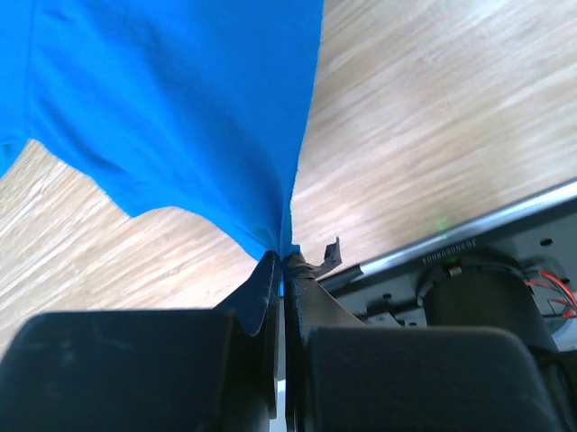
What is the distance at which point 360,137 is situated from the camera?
0.601 feet

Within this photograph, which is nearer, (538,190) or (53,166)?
(538,190)

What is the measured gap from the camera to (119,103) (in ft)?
0.62

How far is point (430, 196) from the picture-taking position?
202 mm

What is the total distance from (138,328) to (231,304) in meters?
0.05

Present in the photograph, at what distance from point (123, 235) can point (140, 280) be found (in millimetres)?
52

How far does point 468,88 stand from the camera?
0.16 m

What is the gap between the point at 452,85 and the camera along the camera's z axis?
0.16 meters

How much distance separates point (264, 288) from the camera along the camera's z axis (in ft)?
0.33

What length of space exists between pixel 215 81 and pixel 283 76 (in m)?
0.04

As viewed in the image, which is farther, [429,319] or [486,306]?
[429,319]

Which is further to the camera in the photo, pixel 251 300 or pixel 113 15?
pixel 113 15

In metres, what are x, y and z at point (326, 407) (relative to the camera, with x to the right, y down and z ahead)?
(0.003, 0.017, 0.031)

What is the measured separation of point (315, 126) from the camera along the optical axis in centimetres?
18.2

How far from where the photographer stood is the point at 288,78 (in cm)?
16.7

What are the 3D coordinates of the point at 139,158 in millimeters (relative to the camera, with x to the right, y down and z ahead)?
(-89, -34, 207)

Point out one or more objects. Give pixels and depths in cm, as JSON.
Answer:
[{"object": "cloth", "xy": [171, 99], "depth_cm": 18.0}]

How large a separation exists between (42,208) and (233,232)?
0.14m
